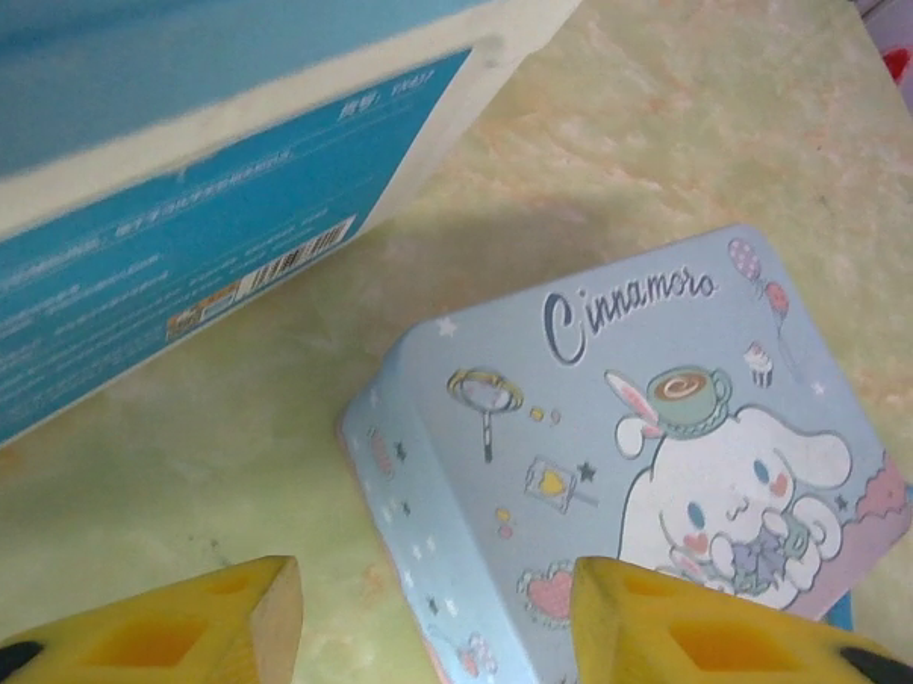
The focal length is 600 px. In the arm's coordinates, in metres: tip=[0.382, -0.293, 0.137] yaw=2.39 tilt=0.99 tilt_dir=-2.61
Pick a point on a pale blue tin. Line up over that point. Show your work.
Pale blue tin: at (669, 453)
Spot straight below the gripper: (291, 585)
Offset right in the image ≈ 0.096 m
Offset up in the image ≈ 0.038 m
Image right, in the arm's axes = (cos(yaw), sin(yaw)) = (cos(2.39), sin(2.39)) = (-0.731, 0.683)
Image up, in the arm's axes = (-sin(yaw), cos(yaw)) = (-0.683, -0.731)
Move = offset right * image right + offset up * image up = 0.096 * (-0.731, 0.683) + 0.038 * (-0.683, -0.731) = (-0.096, 0.038) m
Target = tip + move = (0.382, -0.293) + (-0.096, 0.038) = (0.286, -0.255) m
Length of the move = sqrt((-0.096)^2 + 0.038^2) = 0.103 m
Already lined up (within 0.02 m)? 0.103 >= 0.02, so no
